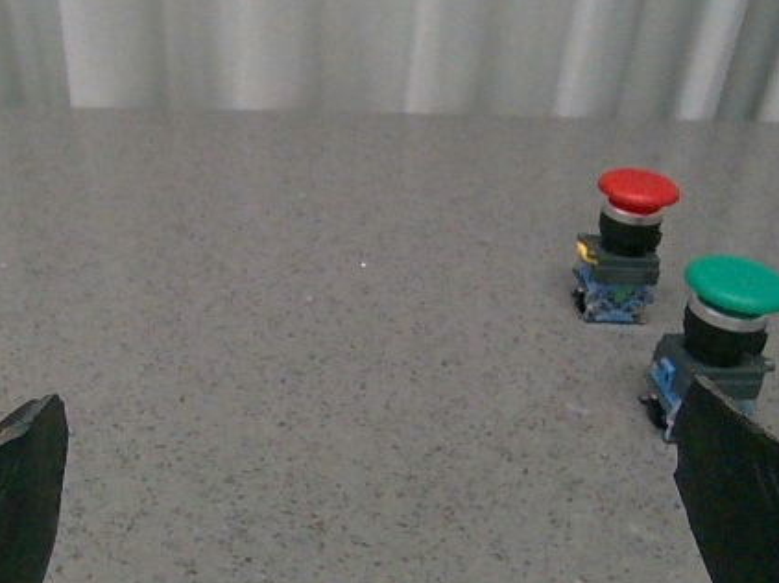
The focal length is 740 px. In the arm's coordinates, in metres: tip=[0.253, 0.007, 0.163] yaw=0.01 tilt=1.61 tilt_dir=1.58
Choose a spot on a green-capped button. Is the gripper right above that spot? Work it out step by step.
Green-capped button: at (737, 285)
Spot straight below the gripper: below the image
Gap right in the image: about 0.168 m
Gap up in the image: about 0.165 m
Image right, in the arm's axes = (cos(yaw), sin(yaw)) = (cos(0.01), sin(0.01)) = (1.000, 0.010)
Image up, in the arm's axes = (-sin(yaw), cos(yaw)) = (-0.010, 1.000)
Move = gap right * image right + gap up * image up = 0.168 * (1.000, 0.010) + 0.165 * (-0.010, 1.000) = (0.166, 0.167) m
Target = tip + move = (0.253, 0.007) + (0.166, 0.167) = (0.419, 0.174) m
Length of the move = sqrt(0.166^2 + 0.167^2) = 0.235 m
Lined up (within 0.02 m)? 0.235 >= 0.02, so no
